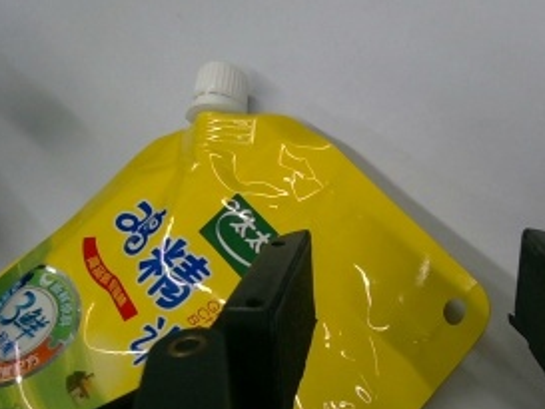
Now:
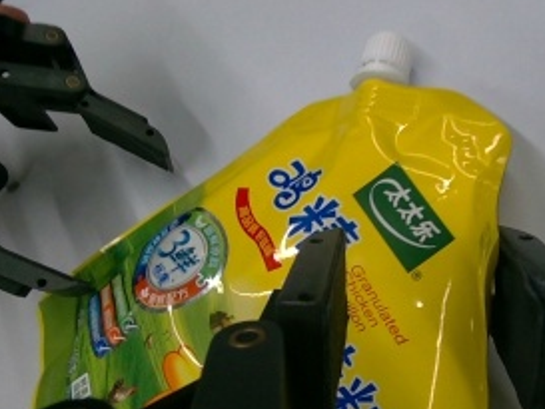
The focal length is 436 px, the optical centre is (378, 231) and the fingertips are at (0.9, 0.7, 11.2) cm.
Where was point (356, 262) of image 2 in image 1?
[211, 297]
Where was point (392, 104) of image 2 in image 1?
[228, 135]
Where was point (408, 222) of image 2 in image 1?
[257, 250]
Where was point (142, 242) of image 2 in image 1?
out of view
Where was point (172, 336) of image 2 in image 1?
[23, 408]
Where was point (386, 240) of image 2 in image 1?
[237, 271]
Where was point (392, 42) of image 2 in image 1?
[223, 73]
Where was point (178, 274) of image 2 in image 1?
[25, 340]
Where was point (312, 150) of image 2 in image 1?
[157, 189]
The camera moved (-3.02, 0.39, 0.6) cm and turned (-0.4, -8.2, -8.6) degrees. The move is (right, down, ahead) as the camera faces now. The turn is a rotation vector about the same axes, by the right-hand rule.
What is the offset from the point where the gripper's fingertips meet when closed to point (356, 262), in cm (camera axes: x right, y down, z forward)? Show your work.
Match in image 1: (211, 297)
Lens distortion: small
Corrected for the turn = (211, 297) rotated by (0.4, 8.2, 8.6) degrees = (272, 271)
Disparity in x = 272 - 356 = -84 px
Pixels from centre = 272 - 378 = -106 px
Depth = (focal length * move right - pixels from centre * move ahead) / disparity = (436 * (-3.02) - (-106) * 0.6) / (-84) = (-1316.72 - (-63.6)) / (-84) = -1253.12 / (-84) = 14.9 cm
Right of the camera = (x - centre x) * depth / focal length = (356 - 378) * 14.9 / 436 = -0.8 cm
Down from the camera = (y - centre y) * depth / focal length = (262 - 231) * 14.9 / 436 = 1.1 cm
From the fingertips = (right, down, depth) - fingertips = (-0.8, 1.1, 14.9) - (0.9, 0.7, 11.2) = (-1.7, 0.4, 3.7) cm
Between the fingers? no
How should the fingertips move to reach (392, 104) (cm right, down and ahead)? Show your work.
Match in image 1: (228, 135)
Lens distortion: small
Corrected for the turn = (228, 135) rotated by (0.4, 8.2, 8.6) degrees = (310, 119)
Disparity in x = 310 - 392 = -82 px
Pixels from centre = 310 - 378 = -68 px
Depth = (focal length * move right - pixels from centre * move ahead) / disparity = (436 * (-3.02) - (-68) * 0.6) / (-82) = (-1316.72 - (-40.8)) / (-82) = -1275.92 / (-82) = 15.6 cm
Right of the camera = (x - centre x) * depth / focal length = (392 - 378) * 15.6 / 436 = 0.5 cm
Down from the camera = (y - centre y) * depth / focal length = (104 - 231) * 15.6 / 436 = -4.5 cm
From the fingertips = (right, down, depth) - fingertips = (0.5, -4.5, 15.6) - (0.9, 0.7, 11.2) = (-0.4, -5.2, 4.4) cm
Between the fingers? no
